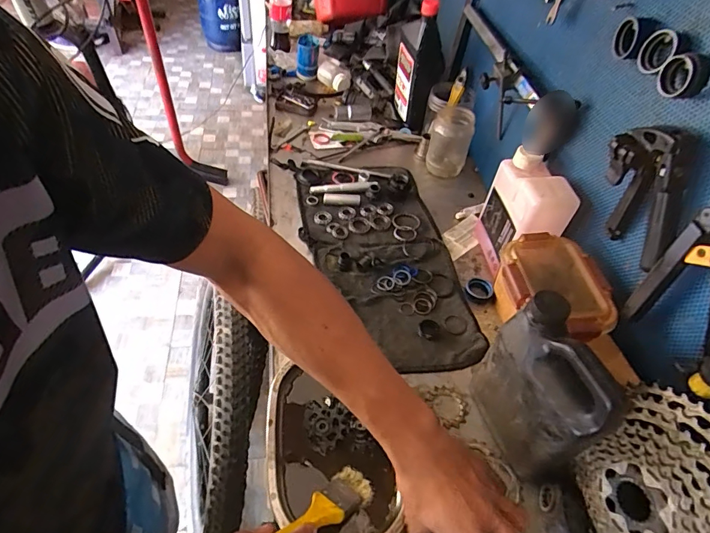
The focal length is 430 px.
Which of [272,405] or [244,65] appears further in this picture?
[244,65]

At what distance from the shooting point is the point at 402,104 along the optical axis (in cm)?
92.0

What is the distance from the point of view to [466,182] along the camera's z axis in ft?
2.724

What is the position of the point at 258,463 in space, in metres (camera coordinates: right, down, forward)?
(-0.282, 0.573, 1.248)

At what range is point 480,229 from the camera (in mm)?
748

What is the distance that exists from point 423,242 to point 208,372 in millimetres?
776

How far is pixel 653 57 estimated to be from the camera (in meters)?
0.449

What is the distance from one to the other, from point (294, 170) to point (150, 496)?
56.1 cm

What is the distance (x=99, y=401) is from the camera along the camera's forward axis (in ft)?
1.062

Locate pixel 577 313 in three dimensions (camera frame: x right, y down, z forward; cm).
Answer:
(24.7, 5.1, 48.3)

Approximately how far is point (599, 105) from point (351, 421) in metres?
0.495

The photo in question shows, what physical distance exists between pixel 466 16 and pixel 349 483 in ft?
2.626

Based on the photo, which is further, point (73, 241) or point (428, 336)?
point (428, 336)

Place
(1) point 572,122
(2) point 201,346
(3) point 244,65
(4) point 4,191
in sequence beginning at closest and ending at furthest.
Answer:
(4) point 4,191
(1) point 572,122
(2) point 201,346
(3) point 244,65

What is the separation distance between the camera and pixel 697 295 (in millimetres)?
428

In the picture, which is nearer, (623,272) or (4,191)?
(4,191)

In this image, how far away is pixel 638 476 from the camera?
1.276ft

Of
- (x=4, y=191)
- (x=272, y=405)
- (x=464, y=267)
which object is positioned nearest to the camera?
(x=4, y=191)

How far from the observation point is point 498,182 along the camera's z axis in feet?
2.110

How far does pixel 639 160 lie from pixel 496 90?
306mm

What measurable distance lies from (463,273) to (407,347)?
176mm

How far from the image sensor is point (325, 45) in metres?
1.067

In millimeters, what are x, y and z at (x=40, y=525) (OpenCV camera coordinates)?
(-217, 179, 291)
